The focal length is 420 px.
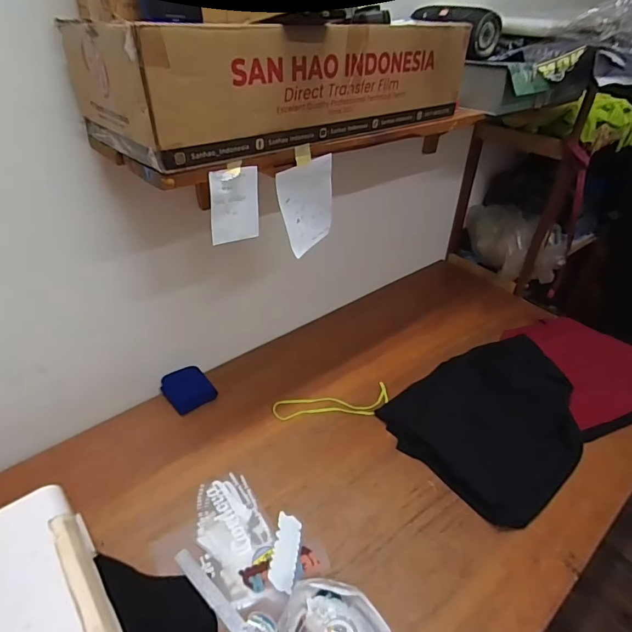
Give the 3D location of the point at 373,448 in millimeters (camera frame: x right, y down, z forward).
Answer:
(137, 315, 995)

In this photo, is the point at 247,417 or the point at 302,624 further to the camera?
the point at 247,417

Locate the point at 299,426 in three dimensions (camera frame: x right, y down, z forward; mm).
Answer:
(-42, 275, 1042)

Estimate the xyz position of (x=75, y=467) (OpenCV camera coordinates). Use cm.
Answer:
(-53.1, 33.5, 92.5)

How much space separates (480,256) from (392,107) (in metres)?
1.071

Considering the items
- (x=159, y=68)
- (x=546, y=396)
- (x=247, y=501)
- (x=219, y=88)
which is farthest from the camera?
(x=546, y=396)

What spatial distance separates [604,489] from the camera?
91.7 cm

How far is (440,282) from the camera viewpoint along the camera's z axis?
168.5 cm

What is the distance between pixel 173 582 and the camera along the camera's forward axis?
29.15 inches

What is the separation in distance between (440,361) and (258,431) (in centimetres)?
57.7

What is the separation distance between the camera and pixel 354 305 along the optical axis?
1.519 meters

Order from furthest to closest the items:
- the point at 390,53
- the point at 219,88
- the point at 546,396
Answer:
the point at 546,396
the point at 390,53
the point at 219,88

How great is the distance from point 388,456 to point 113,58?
0.896 m

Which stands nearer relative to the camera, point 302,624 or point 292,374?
point 302,624

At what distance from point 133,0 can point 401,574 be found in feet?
3.255

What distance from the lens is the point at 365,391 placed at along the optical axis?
1.140 m

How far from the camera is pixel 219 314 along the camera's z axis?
44.77 inches

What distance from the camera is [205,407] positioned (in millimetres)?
1090

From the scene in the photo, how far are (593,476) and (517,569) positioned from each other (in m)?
0.292

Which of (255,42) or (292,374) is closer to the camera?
(255,42)

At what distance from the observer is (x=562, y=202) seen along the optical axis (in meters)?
1.378

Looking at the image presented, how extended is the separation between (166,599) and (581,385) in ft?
3.754

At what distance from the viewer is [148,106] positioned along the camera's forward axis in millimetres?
486
